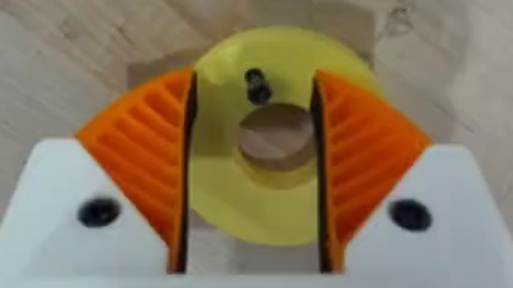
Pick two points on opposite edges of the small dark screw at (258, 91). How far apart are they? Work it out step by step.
Actual span ≈ 1.4 cm
Endpoints: (247, 70), (264, 103)
Span in pixels = sqrt((264 - 247)^2 + (103 - 70)^2) = 37 px
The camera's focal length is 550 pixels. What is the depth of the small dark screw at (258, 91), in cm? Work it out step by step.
Depth = focal length * actual span / span in pixels = 550 * 1.4 / 37 = 20.8 cm
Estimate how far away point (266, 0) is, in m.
0.216
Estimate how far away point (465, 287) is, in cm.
11.5
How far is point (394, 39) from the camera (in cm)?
21.9
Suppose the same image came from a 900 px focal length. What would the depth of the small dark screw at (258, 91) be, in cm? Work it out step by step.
Depth = focal length * actual span / span in pixels = 900 * 1.4 / 37 = 34.1 cm
